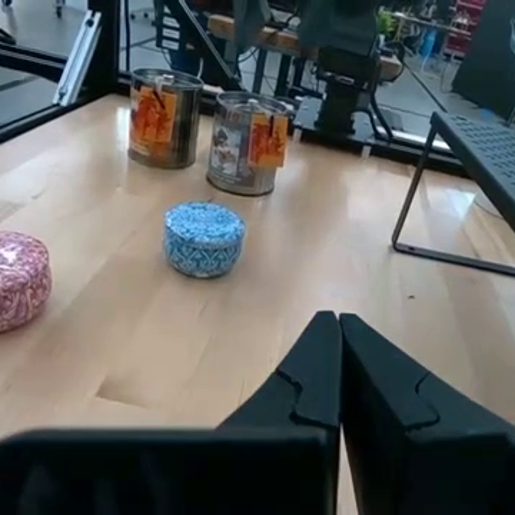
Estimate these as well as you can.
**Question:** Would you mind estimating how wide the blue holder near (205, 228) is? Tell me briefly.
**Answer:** Maybe 5.9 cm.

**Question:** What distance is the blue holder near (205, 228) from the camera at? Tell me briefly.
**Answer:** Depth: 34.9 cm.

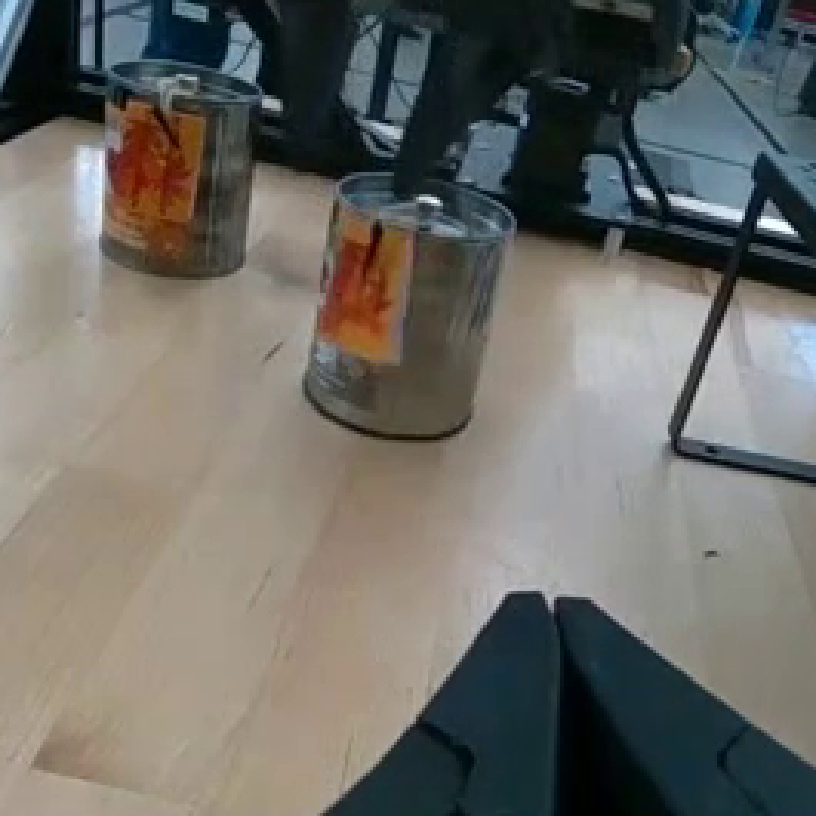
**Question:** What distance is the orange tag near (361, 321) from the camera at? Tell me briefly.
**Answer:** Depth: 39.1 cm.

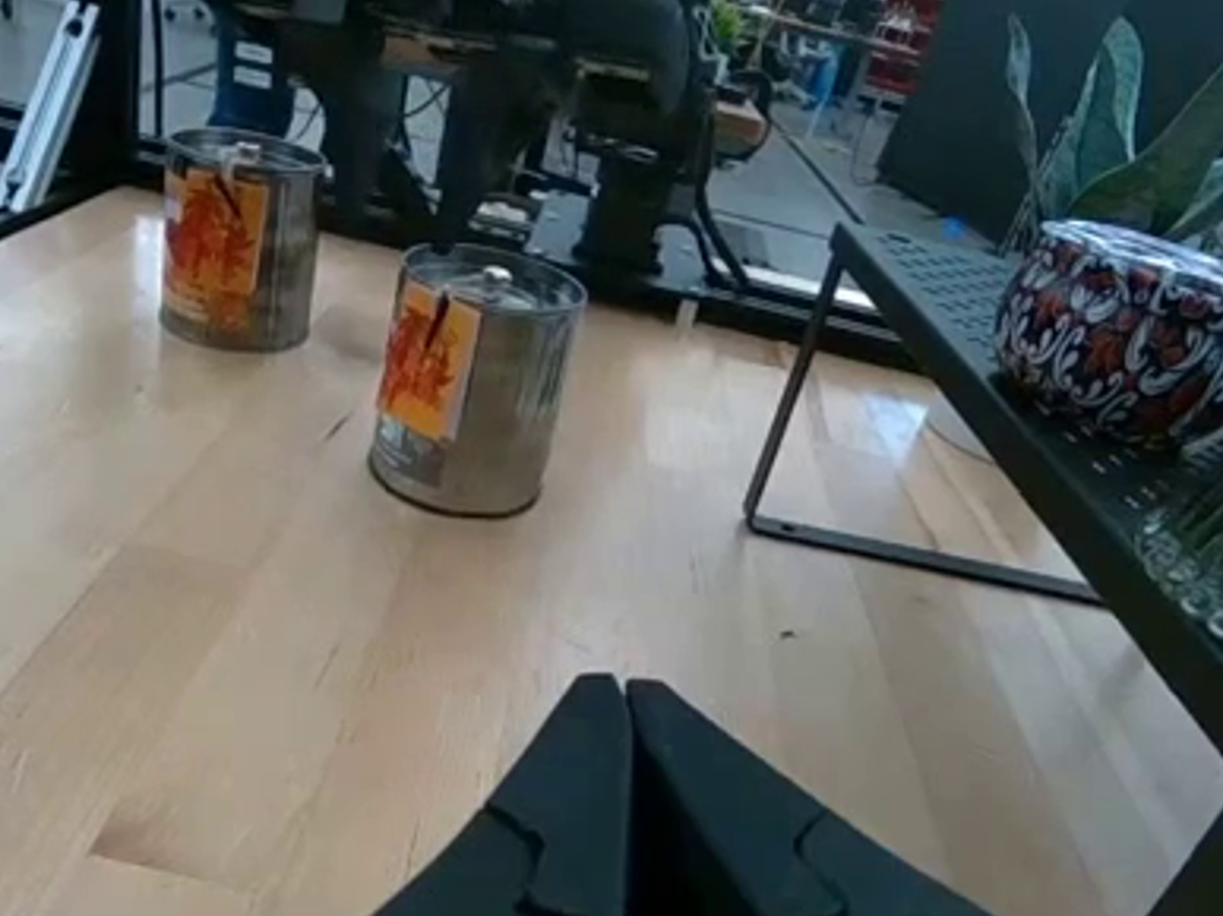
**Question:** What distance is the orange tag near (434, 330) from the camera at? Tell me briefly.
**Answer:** Depth: 37.7 cm.

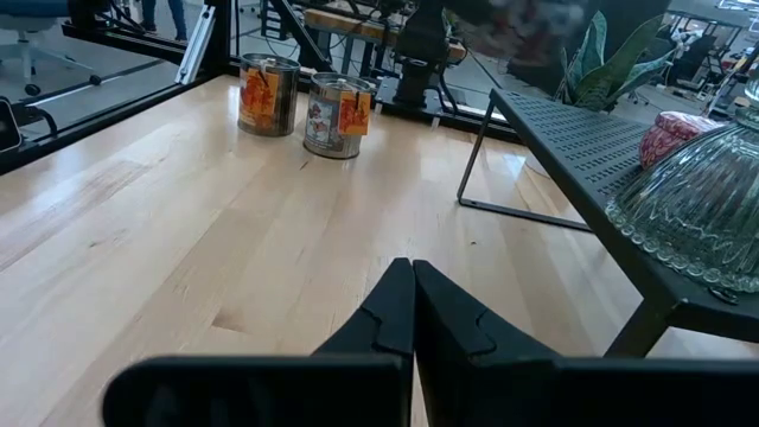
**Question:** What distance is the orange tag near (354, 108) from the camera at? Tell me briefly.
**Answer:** Depth: 45.7 cm.

